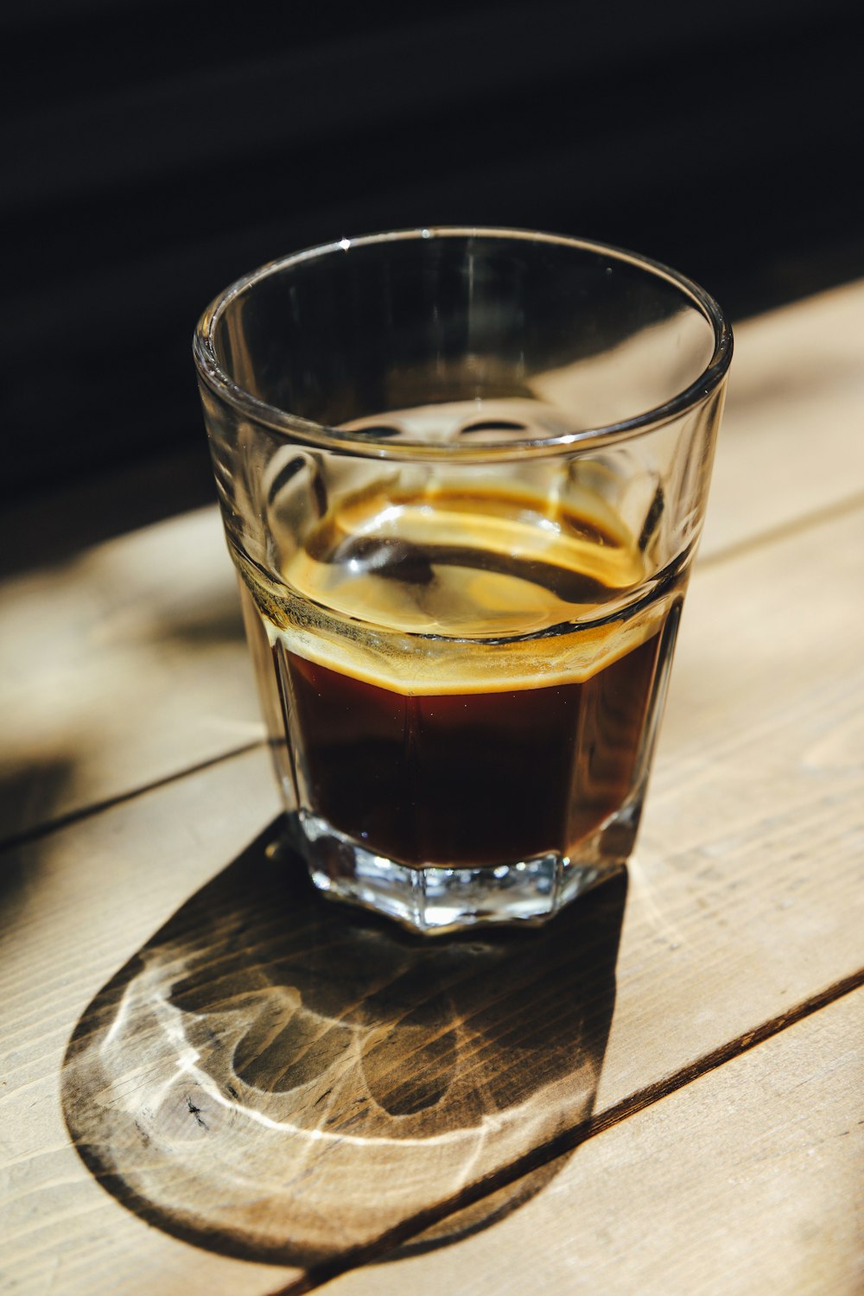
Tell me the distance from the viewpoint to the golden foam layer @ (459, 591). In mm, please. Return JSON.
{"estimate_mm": 296}
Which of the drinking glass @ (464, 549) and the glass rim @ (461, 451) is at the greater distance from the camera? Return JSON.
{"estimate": "drinking glass"}
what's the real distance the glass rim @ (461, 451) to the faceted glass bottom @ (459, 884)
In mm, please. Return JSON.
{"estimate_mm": 79}
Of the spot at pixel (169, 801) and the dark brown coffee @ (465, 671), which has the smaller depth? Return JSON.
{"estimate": "dark brown coffee @ (465, 671)"}
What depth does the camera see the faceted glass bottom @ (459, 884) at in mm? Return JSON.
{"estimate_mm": 286}
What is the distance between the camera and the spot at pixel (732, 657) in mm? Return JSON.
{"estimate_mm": 339}
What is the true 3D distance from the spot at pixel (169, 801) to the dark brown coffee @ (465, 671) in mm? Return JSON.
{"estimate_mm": 68}
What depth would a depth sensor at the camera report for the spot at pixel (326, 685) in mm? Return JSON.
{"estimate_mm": 278}
